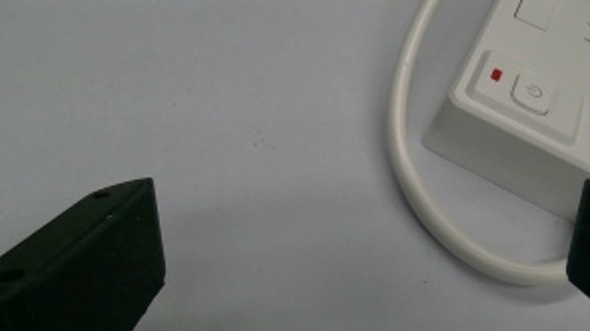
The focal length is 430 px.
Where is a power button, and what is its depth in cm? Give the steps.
Pixel: (535, 88)
Opposite edges: (515, 83), (551, 101)
Size in pixels = √((551 - 515)² + (101 - 83)²) = 40 px
Physical size ≈ 1.3 cm
Distance from the camera = focal length · physical size / size in pixels = 430 · 1.3 / 40 = 14.0 cm
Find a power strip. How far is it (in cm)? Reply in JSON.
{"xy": [567, 110], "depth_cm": 14.5}
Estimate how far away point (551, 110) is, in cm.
14.4
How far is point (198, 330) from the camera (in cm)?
11.3
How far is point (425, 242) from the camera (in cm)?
13.8
